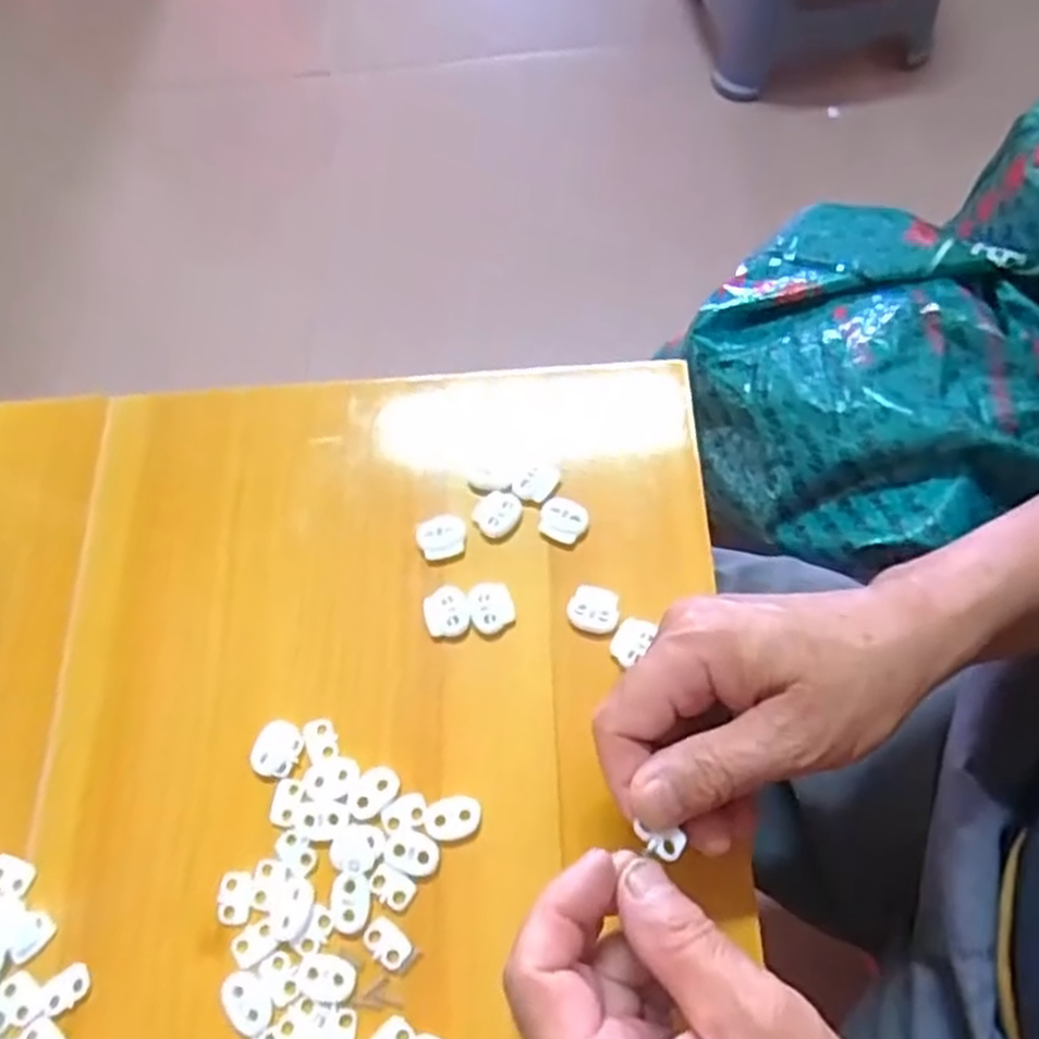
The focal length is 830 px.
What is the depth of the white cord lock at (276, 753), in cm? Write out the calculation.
Opposite edges: (291, 722), (263, 778)
Physical size ≈ 2.7 cm
Apparent size = sqrt((291 - 263)^2 + (778 - 722)^2) = 63 px
Depth = focal length * physical size / apparent size = 830 * 2.7 / 63 = 35.6 cm
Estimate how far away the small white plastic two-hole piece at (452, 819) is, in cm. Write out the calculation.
Opposite edges: (422, 819), (481, 819)
Physical size ≈ 2.4 cm
Apparent size = 481 - 422 = 59 px
Depth = focal length * physical size / apparent size = 830 * 2.4 / 59 = 33.8 cm
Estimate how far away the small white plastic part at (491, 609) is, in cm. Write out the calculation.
Opposite edges: (489, 582), (489, 637)
Physical size ≈ 2.5 cm
Apparent size = 637 - 582 = 55 px
Depth = focal length * physical size / apparent size = 830 * 2.5 / 55 = 37.7 cm
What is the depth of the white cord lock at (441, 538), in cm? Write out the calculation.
Opposite edges: (415, 537), (466, 537)
Physical size ≈ 2.4 cm
Apparent size = 466 - 415 = 51 px
Depth = focal length * physical size / apparent size = 830 * 2.4 / 51 = 39.1 cm
